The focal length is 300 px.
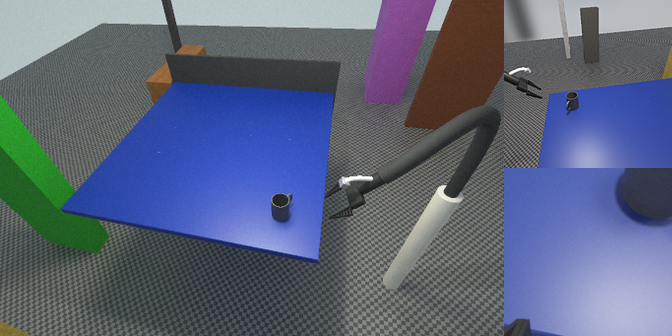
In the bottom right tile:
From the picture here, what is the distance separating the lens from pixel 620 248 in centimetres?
27.6

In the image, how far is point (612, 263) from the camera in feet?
0.882

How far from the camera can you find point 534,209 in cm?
29.2

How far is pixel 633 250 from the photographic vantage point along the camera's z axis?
0.902 feet

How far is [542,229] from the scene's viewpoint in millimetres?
283

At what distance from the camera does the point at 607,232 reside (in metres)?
0.282

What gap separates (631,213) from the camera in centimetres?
29.2
